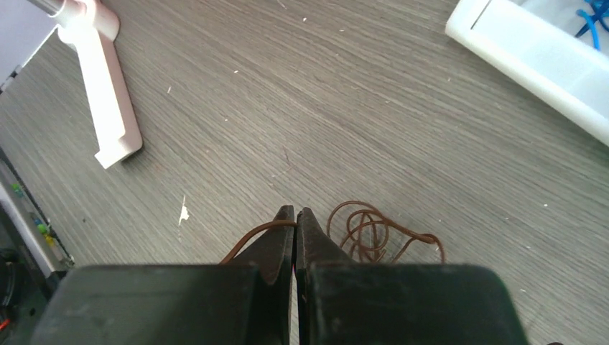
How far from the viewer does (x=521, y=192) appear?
0.586 ft

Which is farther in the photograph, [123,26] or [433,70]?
[123,26]

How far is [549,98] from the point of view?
16.2cm

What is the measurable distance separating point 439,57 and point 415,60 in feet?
0.05

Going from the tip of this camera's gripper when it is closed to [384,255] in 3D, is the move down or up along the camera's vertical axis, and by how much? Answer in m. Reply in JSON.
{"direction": "down", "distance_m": 0.031}

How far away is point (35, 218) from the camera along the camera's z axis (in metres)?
0.30

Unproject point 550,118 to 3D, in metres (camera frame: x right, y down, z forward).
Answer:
(0.150, -0.034, 0.184)

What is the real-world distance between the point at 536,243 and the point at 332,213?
4.57 inches

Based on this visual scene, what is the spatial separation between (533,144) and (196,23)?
0.30m

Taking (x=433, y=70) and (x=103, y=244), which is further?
(x=103, y=244)

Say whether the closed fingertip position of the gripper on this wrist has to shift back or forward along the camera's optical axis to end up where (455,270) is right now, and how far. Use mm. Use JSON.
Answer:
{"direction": "back", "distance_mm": 116}

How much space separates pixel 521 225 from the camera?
0.17 metres

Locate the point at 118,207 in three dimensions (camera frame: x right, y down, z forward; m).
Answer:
(-0.159, 0.027, 0.268)

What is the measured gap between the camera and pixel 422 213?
19.2 centimetres

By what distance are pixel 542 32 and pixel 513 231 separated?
106 mm

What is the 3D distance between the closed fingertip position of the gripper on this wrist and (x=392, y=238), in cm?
7.7

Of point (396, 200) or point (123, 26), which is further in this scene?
point (123, 26)

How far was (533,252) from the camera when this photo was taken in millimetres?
169

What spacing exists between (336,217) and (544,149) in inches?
5.12

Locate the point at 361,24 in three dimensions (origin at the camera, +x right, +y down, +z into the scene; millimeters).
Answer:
(48, -119, 243)

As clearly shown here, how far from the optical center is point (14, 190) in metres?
0.32

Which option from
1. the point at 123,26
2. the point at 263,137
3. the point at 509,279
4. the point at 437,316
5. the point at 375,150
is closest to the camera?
the point at 437,316

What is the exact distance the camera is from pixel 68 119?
0.32 meters

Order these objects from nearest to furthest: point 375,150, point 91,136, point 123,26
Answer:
point 375,150 → point 91,136 → point 123,26

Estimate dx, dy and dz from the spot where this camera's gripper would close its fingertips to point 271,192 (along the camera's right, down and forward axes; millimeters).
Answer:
(-18, -6, 78)

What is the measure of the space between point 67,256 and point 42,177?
0.10m

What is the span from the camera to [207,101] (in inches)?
10.62
